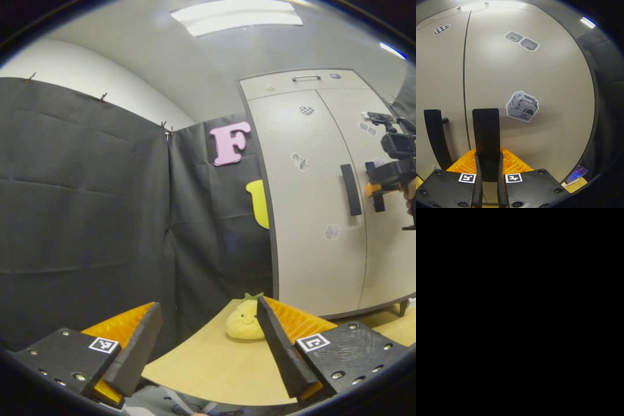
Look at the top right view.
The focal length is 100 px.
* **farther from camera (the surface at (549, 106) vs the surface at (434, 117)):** the surface at (549, 106)
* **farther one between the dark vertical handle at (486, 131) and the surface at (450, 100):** the surface at (450, 100)
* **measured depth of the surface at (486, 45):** 13.1 centimetres
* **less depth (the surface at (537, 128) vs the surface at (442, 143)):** the surface at (442, 143)
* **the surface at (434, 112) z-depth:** 7.9 centimetres
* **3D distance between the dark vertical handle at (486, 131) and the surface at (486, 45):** 15.1 centimetres
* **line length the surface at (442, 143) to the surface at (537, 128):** 13.8 centimetres
